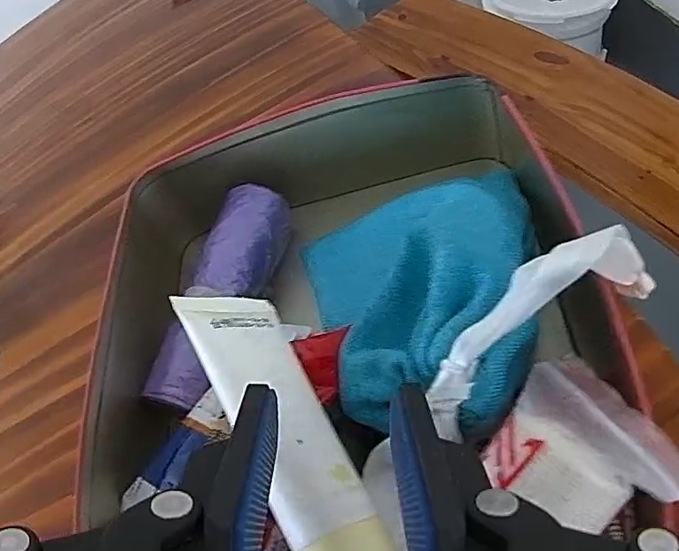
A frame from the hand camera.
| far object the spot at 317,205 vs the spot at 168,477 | the spot at 317,205 |
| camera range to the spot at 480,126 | 238 millimeters |
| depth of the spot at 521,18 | 1017 millimeters |
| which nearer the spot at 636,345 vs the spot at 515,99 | the spot at 636,345 |
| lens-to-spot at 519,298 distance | 137 millimeters |
